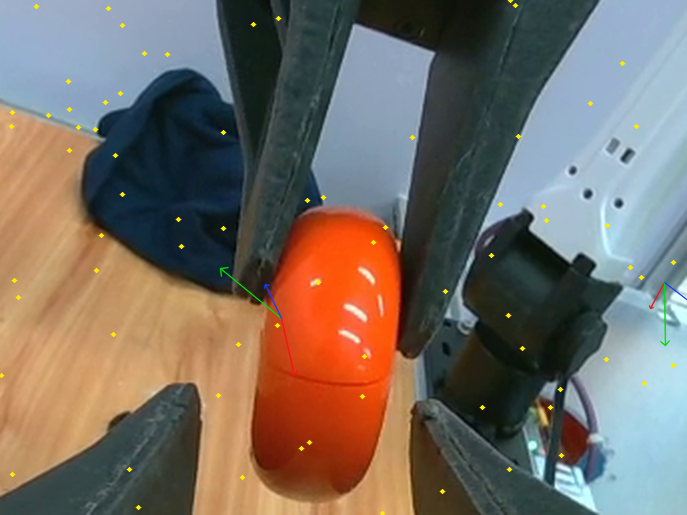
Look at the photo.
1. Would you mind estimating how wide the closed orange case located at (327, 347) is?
~19 mm
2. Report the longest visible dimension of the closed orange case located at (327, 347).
~44 mm
